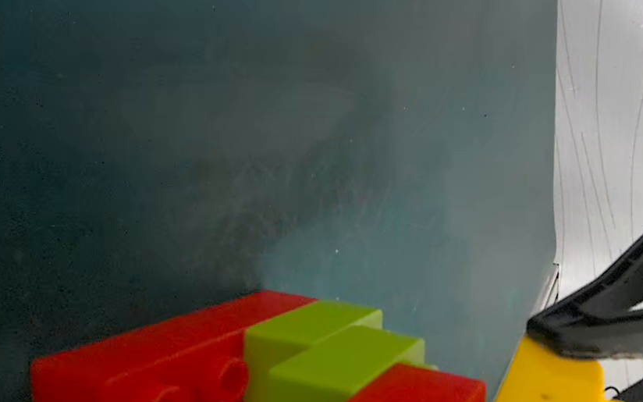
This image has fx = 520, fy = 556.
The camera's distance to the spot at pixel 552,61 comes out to 49 centimetres.
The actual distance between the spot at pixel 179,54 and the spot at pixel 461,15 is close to 19 centimetres.
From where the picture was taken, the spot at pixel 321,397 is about 10 centimetres away.
